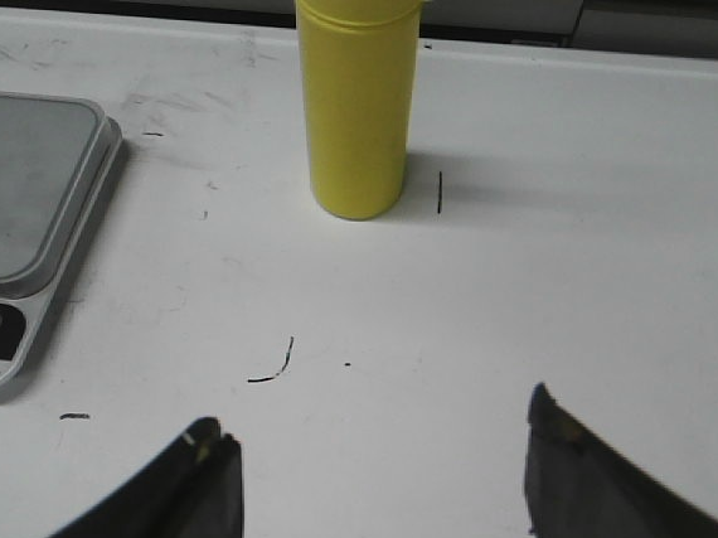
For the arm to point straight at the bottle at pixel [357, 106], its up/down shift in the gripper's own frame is 4.6 centimeters up.
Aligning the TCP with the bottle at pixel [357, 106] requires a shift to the left.
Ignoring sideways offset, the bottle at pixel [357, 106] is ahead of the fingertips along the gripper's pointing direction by 23.4 centimeters.
